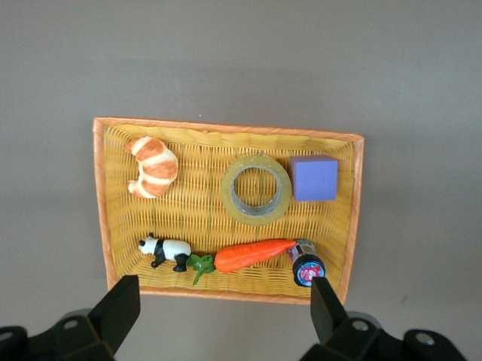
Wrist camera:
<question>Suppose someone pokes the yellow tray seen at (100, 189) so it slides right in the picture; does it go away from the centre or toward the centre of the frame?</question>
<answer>toward the centre</answer>
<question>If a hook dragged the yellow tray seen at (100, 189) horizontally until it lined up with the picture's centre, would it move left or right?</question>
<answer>right</answer>
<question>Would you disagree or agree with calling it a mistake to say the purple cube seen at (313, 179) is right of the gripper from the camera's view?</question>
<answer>disagree</answer>
